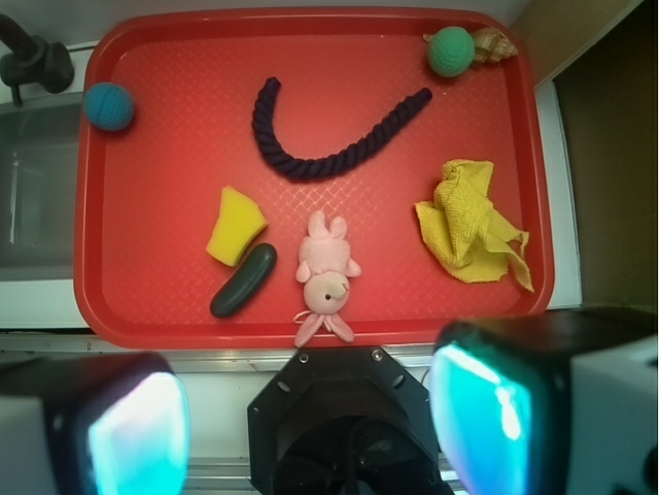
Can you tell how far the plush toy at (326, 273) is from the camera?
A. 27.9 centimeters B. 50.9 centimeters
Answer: A.
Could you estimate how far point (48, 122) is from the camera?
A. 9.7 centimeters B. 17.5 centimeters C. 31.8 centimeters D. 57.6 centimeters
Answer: C.
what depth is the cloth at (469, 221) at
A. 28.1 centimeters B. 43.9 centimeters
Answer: A.
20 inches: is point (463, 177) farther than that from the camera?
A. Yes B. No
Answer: B.
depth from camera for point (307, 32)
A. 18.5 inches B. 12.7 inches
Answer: B.
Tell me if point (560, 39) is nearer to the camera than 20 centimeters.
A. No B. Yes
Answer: A.
